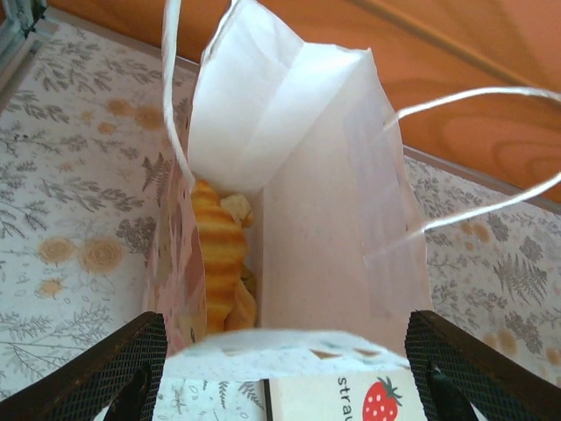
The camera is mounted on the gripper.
the point at x=543, y=177 depth (millimeters) = 763
Distance (the bag near x=333, y=228, the point at x=44, y=56) (millimeters) = 430
the bag near x=333, y=228 vs the point at x=44, y=56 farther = point at x=44, y=56
farther one between the point at x=179, y=313 and the point at x=262, y=259 = point at x=262, y=259
depth of the point at x=65, y=163 (millimeters) = 383
depth offset the point at x=360, y=35 relative to the point at x=333, y=152 (millimeters) = 228
